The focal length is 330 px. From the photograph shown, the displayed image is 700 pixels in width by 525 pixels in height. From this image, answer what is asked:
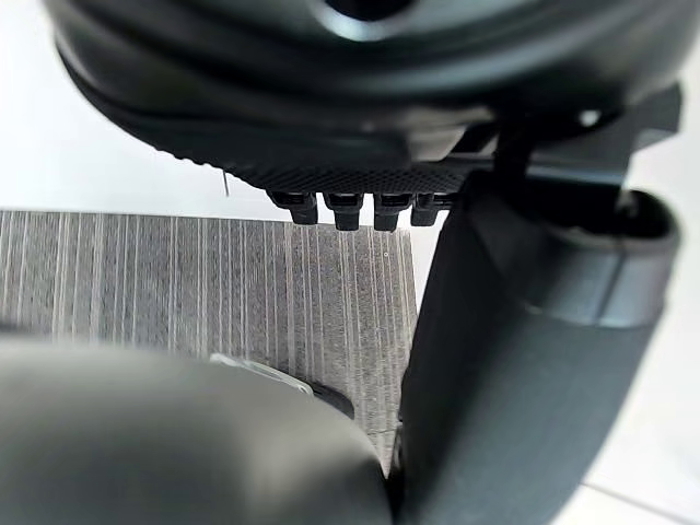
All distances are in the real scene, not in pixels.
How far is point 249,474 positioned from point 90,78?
3.28 inches

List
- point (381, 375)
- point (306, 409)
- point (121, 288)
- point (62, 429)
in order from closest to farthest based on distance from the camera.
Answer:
1. point (62, 429)
2. point (306, 409)
3. point (121, 288)
4. point (381, 375)

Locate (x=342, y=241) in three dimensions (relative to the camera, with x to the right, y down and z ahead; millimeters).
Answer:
(-50, -80, 721)

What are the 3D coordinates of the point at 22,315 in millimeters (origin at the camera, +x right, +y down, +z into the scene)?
(-556, 62, 523)

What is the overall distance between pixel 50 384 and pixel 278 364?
59.4 cm

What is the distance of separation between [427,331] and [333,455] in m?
0.05

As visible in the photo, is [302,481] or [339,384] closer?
[302,481]

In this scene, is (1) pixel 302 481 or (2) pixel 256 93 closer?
(2) pixel 256 93

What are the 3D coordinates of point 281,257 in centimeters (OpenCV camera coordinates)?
(-17.2, -4.1, 67.2)

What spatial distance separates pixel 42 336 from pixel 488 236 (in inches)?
28.88

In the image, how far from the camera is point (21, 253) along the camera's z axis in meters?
0.54

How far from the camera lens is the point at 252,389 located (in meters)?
0.10

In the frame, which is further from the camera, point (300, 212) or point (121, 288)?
point (121, 288)

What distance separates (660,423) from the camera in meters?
0.30

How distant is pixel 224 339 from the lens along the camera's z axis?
614mm

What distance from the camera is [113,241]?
1.920ft

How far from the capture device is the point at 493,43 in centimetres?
4.1

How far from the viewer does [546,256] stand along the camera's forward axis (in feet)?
0.14

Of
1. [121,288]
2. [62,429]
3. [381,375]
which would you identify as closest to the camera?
[62,429]

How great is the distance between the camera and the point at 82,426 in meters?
0.06

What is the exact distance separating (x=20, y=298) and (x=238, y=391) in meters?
0.68

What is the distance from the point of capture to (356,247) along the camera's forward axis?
2.388ft

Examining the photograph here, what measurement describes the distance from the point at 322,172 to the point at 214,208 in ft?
1.99
